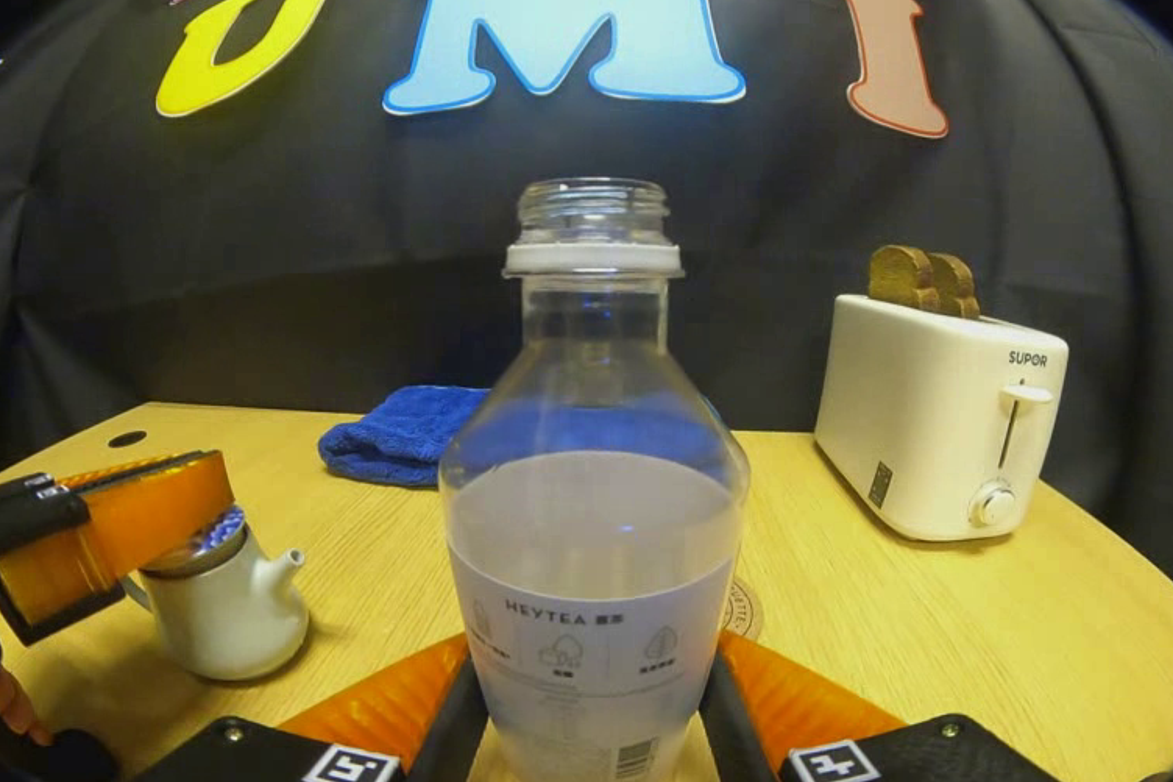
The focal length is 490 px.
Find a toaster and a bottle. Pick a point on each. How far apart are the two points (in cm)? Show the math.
Toaster: at (941, 389), depth: about 23.0 cm
Bottle: at (595, 475), depth: about 7.5 cm
Gap across the image: about 20.1 cm
Depth gap = 23.0 - 7.5 = 15.5 cm
Distance = sqrt(gap across the image^2 + depth gap^2) = sqrt(20.1^2 + 15.5^2) = 25.4 cm
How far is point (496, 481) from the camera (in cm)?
7.8
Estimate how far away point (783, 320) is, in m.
0.44
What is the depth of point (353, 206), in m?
0.41
